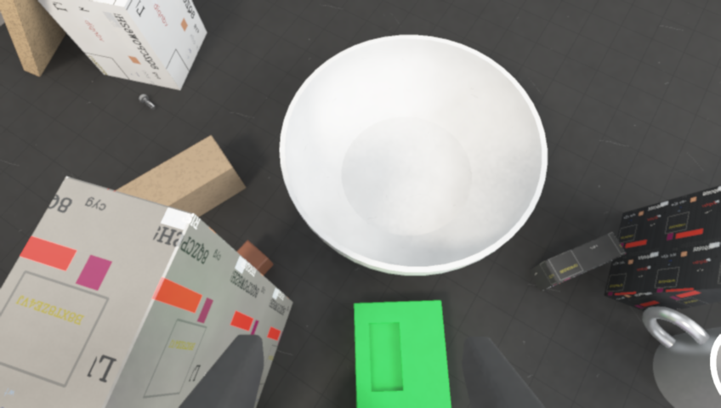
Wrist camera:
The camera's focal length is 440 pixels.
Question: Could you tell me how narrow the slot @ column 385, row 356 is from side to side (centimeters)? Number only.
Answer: 2.7

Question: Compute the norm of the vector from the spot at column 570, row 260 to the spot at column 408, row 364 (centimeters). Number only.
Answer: 17.0

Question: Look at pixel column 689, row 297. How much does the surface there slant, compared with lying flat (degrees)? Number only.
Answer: 90

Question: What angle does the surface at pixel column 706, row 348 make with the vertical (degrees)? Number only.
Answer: 0

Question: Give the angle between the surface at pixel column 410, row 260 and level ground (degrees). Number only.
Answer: 46

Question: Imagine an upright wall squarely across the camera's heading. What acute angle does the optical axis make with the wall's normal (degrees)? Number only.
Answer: 69

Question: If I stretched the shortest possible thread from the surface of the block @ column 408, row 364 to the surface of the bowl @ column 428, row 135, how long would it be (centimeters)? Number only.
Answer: 3.0

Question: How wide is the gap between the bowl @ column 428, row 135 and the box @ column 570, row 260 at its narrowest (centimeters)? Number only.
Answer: 3.9

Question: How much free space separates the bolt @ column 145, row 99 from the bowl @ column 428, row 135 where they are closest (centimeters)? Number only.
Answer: 18.3

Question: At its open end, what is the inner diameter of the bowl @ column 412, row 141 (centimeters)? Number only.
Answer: 23.0

